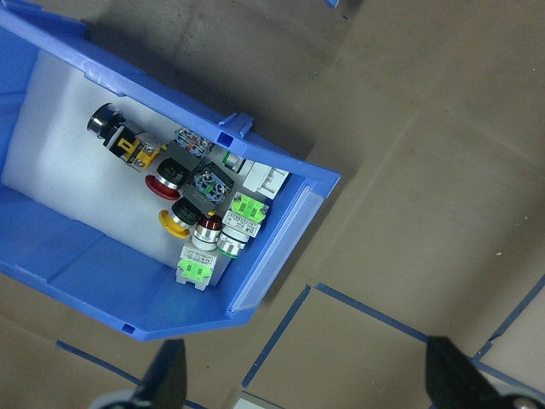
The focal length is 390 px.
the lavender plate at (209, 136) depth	no lavender plate in view
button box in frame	yes
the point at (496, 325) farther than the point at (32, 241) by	0.107 meters
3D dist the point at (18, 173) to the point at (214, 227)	0.227 meters
